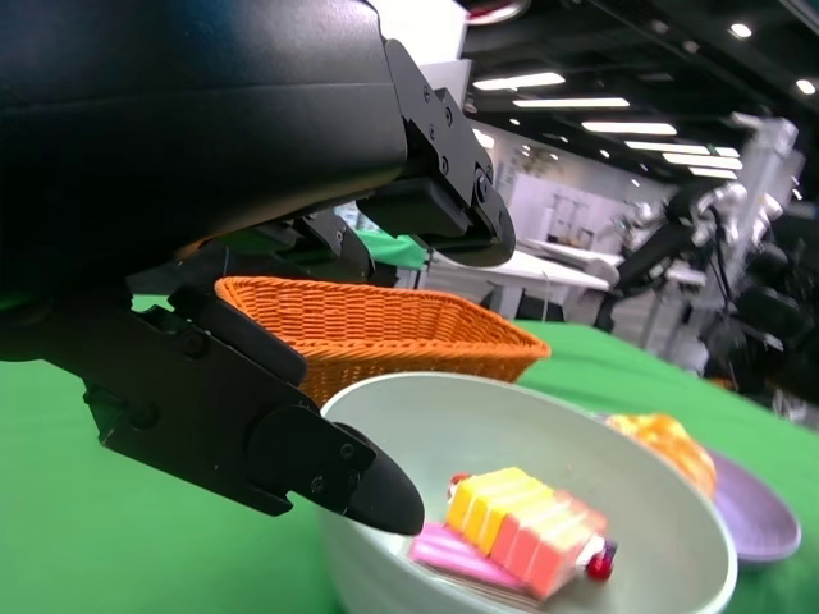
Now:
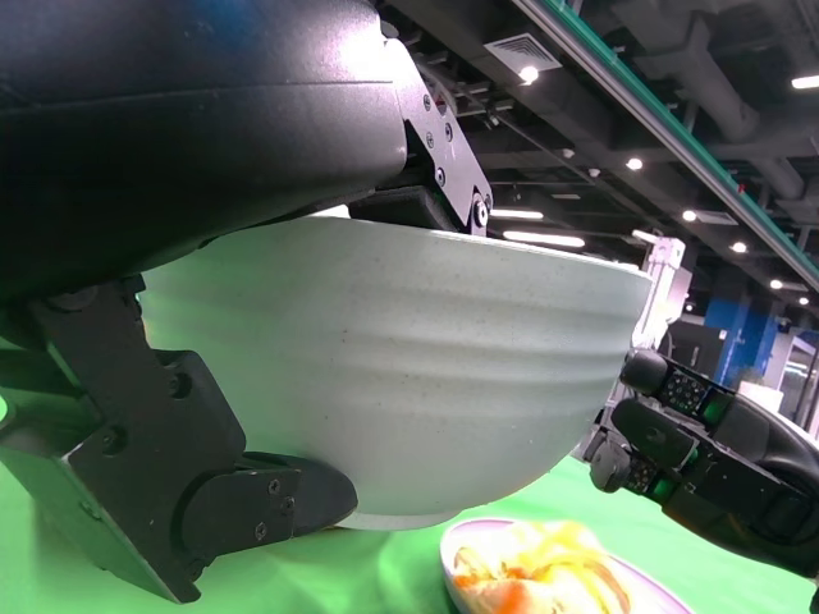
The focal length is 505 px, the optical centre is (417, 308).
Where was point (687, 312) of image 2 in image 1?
[796, 202]
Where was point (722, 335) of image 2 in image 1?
out of view
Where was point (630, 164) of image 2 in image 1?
[734, 31]
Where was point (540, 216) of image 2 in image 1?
[625, 104]
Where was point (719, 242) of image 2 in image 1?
out of view
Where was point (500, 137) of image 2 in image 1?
[580, 16]
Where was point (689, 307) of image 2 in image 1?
[798, 196]
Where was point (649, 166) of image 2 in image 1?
[758, 32]
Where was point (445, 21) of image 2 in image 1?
out of view
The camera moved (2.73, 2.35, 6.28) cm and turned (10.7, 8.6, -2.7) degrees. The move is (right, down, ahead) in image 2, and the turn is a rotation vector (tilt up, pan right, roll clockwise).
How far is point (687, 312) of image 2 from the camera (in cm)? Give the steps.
Match in image 1: (796, 202)
Lens distortion: small
Corrected for the turn = (796, 202) rotated by (-10.7, -8.6, 2.7) degrees = (686, 317)
Shift in y = 317 - 312 = 5 px, too small to triangulate
Depth: about 603.6 cm
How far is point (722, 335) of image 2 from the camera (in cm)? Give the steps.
Match in image 1: out of view, so can't triangulate
Depth: about 309.9 cm
